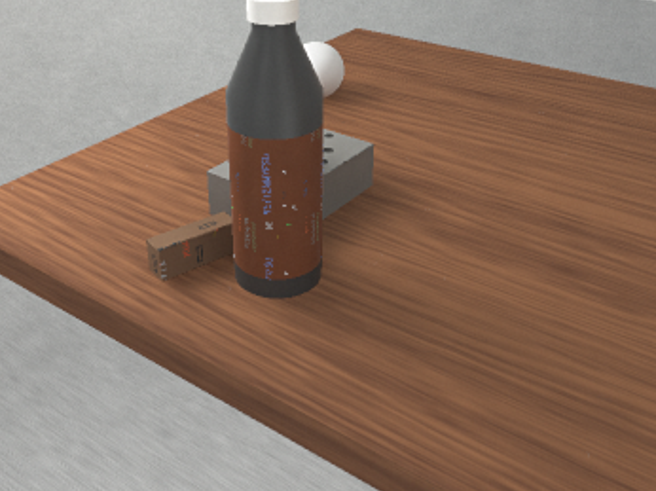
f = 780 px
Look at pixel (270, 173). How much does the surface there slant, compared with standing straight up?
0 deg
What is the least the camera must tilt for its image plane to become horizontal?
57 deg
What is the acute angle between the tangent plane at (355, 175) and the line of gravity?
0 deg
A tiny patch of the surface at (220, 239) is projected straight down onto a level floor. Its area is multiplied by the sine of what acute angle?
1 deg
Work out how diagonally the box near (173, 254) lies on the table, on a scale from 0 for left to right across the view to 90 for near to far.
39 deg
